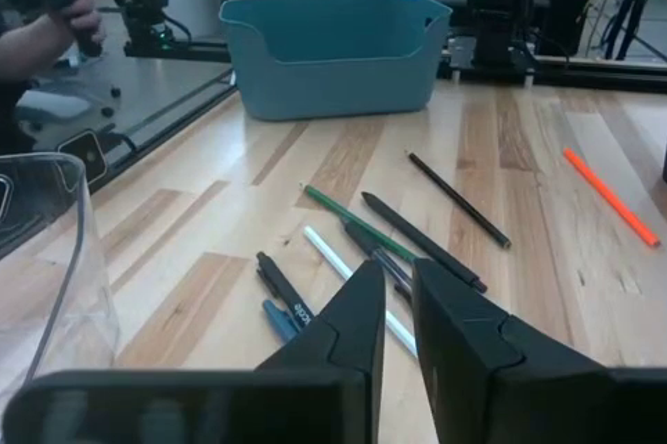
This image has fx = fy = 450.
**If a wiper moved rightward across the whole photo, which would it pass later, the black pen at pixel (280, 287) or the orange shaft?**
The orange shaft

**After rotating the image 360 degrees, does the orange shaft appear to the left of the black pen at pixel (280, 287)?**
No

**If a scanner read this picture from top to bottom, which of the blue pen at pixel (280, 320) or the orange shaft would get scanned first?**
The orange shaft

**If a divider is placed between the blue pen at pixel (280, 320) and the black pencil at pixel (406, 231), on which side of it in the image does the blue pen at pixel (280, 320) end up, left or right?**
Left

